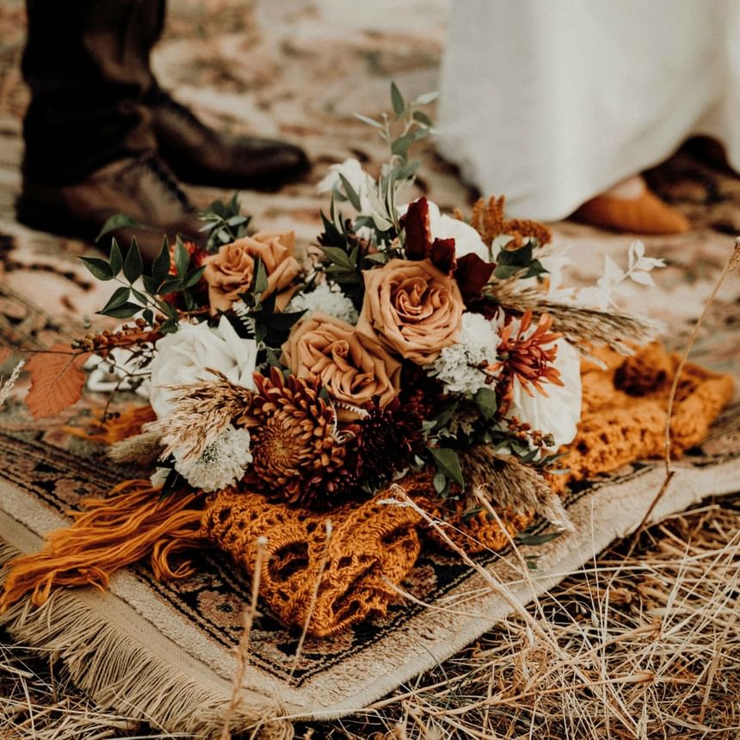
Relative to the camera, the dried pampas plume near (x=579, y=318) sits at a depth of 96.2 cm.
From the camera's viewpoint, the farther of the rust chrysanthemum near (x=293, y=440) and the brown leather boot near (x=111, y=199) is the brown leather boot.
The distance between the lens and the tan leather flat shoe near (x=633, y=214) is 167.7 cm.
